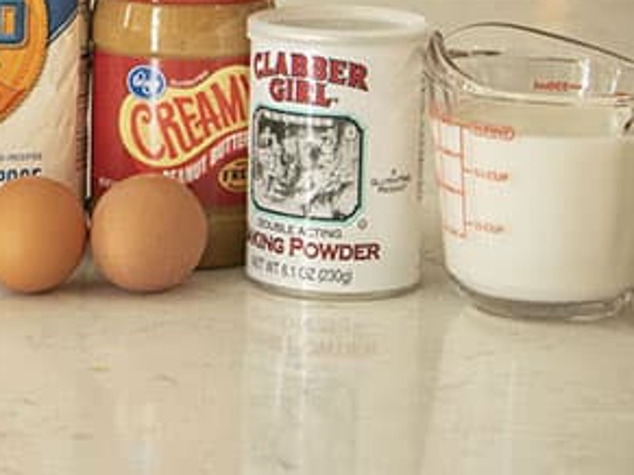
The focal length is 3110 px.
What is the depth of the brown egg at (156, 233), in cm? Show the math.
Edge pixels: (148, 174), (148, 293)
Real size ≈ 4.6 cm
Apparent size = 293 - 174 = 119 px
Depth = focal length * real size / apparent size = 3110 * 4.6 / 119 = 120.2 cm
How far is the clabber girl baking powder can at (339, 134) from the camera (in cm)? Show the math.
Edge pixels: (341, 6), (339, 298)
Real size ≈ 11.1 cm
Apparent size = sqrt((341 - 339)^2 + (298 - 6)^2) = 292 px
Depth = focal length * real size / apparent size = 3110 * 11.1 / 292 = 118.2 cm
